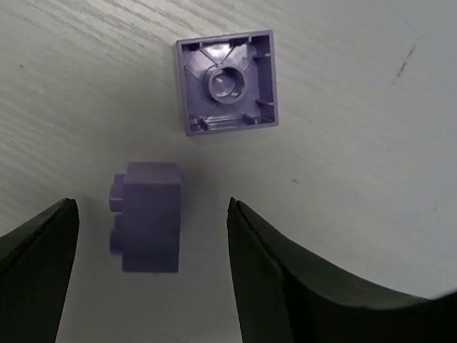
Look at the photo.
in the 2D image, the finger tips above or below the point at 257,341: above
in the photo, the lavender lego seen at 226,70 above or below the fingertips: above
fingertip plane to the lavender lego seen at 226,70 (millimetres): 32
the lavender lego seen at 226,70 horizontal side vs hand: right
